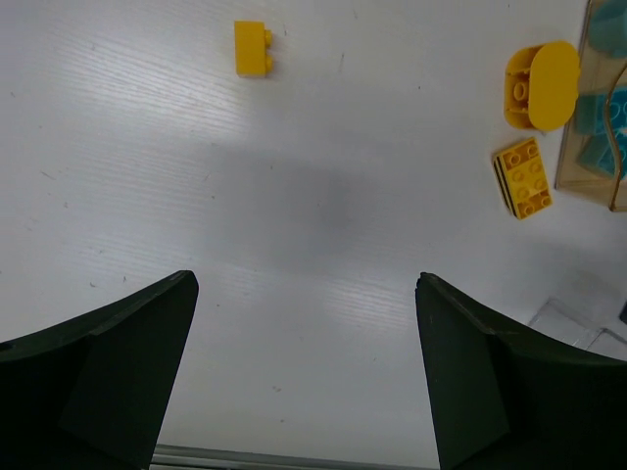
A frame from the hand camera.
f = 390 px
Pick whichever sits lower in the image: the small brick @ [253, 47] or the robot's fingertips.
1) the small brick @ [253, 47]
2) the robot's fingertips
2)
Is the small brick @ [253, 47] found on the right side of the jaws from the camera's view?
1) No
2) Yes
1)
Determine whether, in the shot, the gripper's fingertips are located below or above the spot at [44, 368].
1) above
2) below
1)
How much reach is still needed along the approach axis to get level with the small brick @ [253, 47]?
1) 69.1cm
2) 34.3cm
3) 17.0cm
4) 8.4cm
3)
